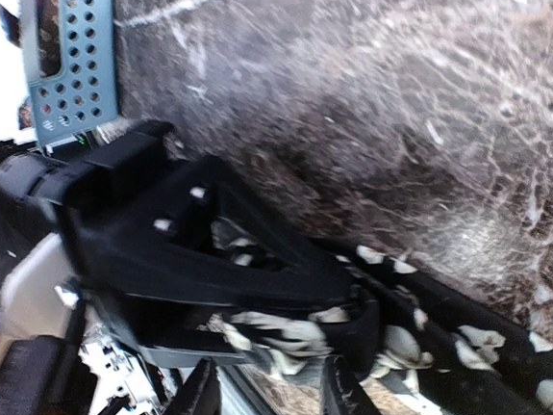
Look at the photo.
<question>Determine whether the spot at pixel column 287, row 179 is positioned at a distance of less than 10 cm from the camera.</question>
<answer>no</answer>
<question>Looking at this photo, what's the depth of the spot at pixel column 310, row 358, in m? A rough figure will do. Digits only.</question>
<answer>0.09</answer>
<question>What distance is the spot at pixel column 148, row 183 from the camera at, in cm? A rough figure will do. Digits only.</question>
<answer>12</answer>
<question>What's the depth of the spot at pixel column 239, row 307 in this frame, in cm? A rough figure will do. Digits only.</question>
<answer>10</answer>
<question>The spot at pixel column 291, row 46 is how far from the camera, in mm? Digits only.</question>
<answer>101</answer>
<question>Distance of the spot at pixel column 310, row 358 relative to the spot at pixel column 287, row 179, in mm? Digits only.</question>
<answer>66</answer>
